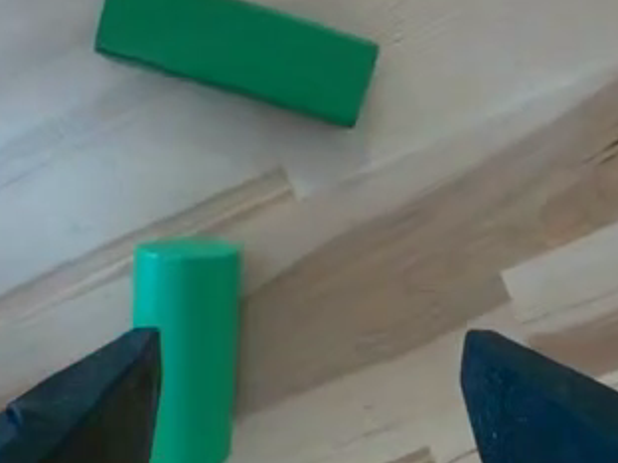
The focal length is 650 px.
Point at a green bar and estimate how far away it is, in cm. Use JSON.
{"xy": [213, 38], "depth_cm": 17.3}
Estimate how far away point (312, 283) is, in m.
0.196
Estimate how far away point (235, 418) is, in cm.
20.3
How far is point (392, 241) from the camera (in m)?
0.194
